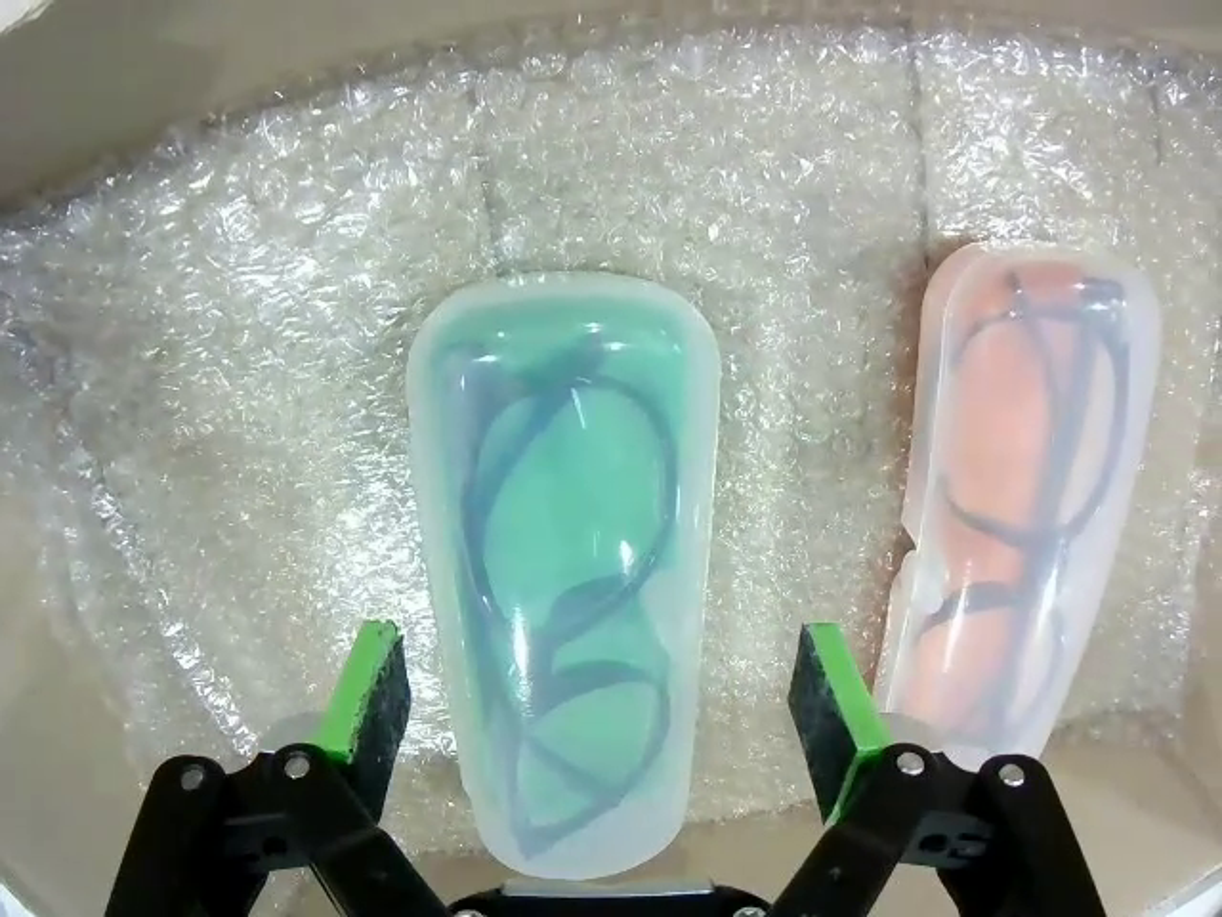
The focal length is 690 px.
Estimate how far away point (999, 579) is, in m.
0.158
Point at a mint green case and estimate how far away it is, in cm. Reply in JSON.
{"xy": [566, 575], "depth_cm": 15.2}
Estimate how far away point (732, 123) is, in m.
0.131
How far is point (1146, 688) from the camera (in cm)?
19.8
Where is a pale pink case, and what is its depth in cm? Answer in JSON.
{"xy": [1022, 514], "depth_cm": 15.0}
